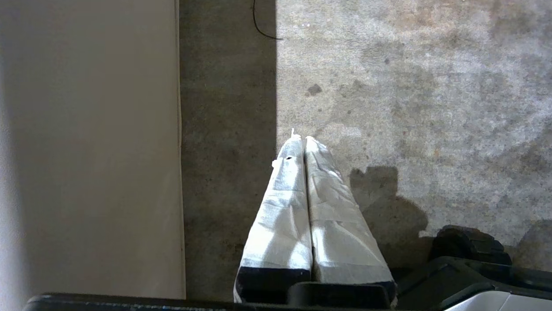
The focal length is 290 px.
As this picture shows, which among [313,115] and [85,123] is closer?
[85,123]

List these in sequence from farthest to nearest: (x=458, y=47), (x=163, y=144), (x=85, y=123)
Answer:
(x=458, y=47) → (x=163, y=144) → (x=85, y=123)

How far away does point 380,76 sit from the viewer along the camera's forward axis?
0.516 m

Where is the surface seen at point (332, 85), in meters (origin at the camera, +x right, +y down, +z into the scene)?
(0.102, -0.125, 0.520)

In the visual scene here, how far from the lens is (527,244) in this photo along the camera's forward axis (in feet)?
1.771

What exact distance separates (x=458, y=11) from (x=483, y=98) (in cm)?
16.0

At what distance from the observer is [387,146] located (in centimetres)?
52.8

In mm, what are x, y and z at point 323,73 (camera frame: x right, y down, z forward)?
(86, -147, 518)

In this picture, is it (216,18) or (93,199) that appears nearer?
(93,199)

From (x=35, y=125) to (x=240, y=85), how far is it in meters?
0.409

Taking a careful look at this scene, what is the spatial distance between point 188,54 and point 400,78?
38.5cm

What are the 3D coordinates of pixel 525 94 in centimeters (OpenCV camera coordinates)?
(44.9, -11.0, 51.4)

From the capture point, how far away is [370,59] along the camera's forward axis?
1.687ft

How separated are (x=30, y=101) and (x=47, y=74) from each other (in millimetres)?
18

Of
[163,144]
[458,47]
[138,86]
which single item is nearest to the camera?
[138,86]

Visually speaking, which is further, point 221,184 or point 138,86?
point 221,184

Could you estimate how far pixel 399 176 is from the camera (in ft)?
1.748

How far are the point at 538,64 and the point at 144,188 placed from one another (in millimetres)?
667

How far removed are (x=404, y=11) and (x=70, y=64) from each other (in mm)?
527

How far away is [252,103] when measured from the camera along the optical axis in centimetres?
52.6

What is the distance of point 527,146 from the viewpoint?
1.715 ft

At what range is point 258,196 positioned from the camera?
0.542 m

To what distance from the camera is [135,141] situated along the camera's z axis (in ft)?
0.775
